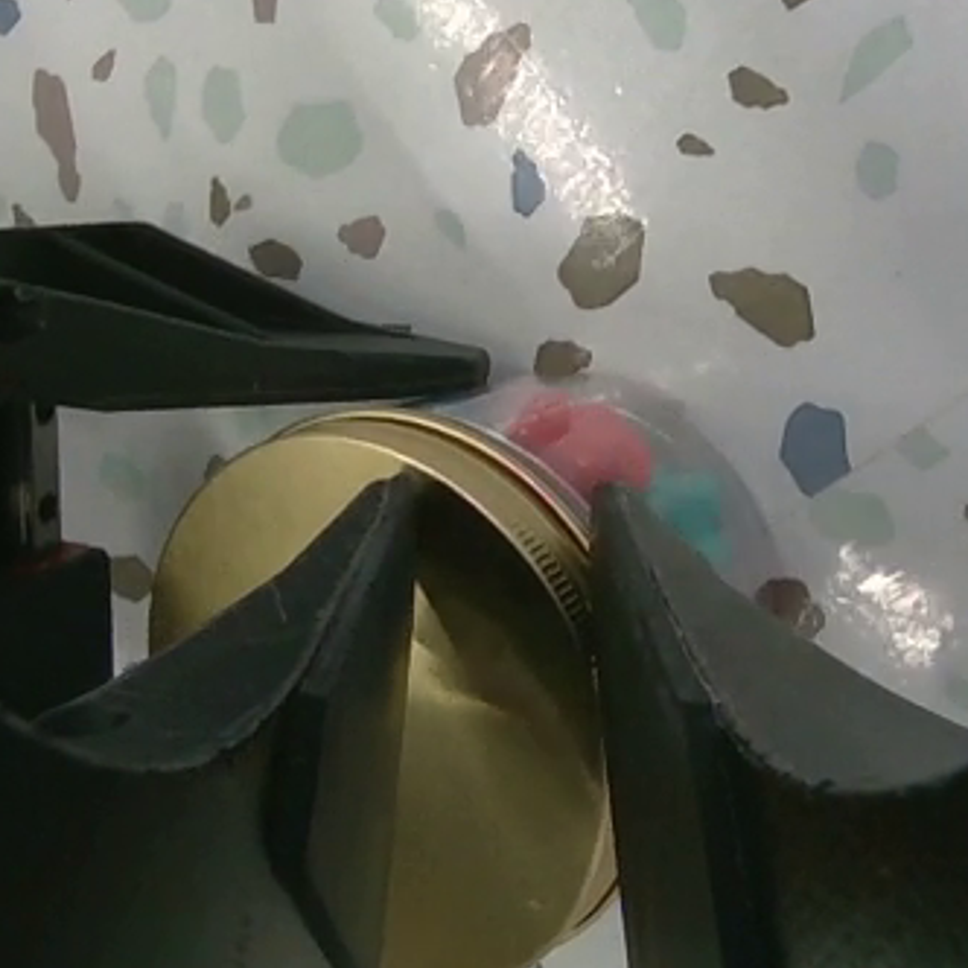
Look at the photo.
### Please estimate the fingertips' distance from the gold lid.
4.8 centimeters

